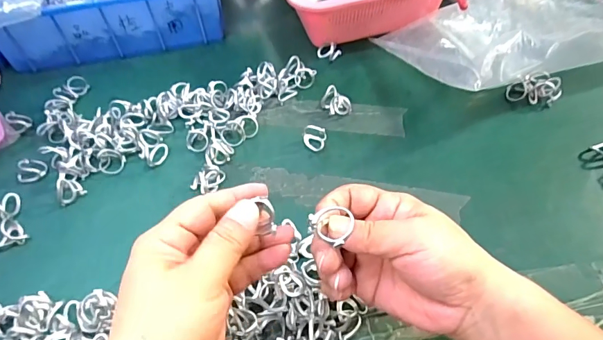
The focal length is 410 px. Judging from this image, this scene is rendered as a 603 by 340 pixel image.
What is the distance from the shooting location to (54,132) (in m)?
0.46

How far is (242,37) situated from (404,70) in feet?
0.76

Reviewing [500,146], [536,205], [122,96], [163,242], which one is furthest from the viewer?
[122,96]

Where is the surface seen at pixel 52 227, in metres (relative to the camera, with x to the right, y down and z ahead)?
(-0.237, 0.054, 0.394)

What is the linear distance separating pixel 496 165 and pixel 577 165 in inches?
3.09

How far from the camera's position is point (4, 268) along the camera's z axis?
0.37 meters

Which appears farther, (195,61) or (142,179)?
(195,61)

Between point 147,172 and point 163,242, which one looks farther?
point 147,172

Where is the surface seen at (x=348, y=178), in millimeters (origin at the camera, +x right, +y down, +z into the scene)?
(47, 9, 404)

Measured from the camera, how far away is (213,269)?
0.688ft

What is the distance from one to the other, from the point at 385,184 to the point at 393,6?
0.739 ft

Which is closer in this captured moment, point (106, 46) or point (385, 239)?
point (385, 239)

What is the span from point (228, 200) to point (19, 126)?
14.24 inches

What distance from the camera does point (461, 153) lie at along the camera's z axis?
0.41 meters

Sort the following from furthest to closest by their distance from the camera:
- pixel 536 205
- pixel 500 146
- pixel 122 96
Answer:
pixel 122 96, pixel 500 146, pixel 536 205

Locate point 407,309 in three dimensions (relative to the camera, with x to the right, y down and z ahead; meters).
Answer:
(0.066, 0.086, 0.252)

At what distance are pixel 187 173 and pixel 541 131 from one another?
0.37 metres

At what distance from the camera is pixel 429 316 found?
0.24 meters

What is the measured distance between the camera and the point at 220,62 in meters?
0.53

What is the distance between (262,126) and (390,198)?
22.3 cm

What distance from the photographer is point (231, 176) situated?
41.5 centimetres

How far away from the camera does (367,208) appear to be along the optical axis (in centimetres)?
26.7

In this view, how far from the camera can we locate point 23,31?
19.71 inches
